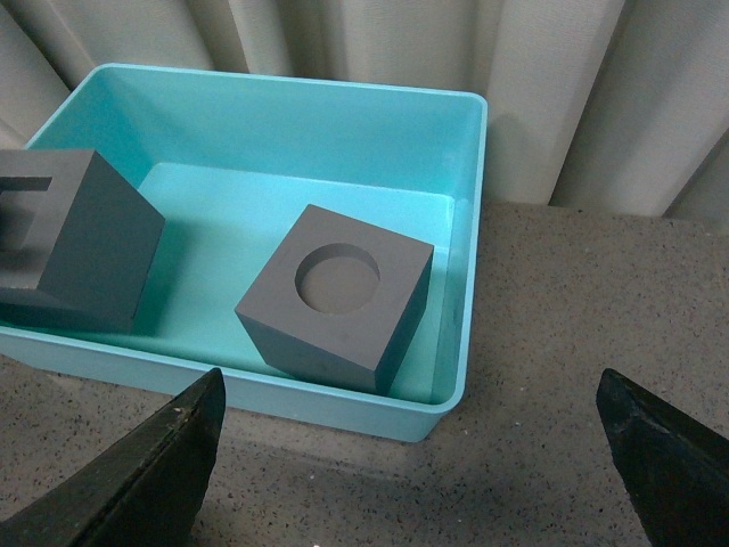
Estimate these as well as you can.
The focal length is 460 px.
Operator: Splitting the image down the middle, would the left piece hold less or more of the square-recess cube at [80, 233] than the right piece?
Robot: More
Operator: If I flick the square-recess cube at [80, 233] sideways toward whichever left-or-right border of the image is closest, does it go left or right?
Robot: Left
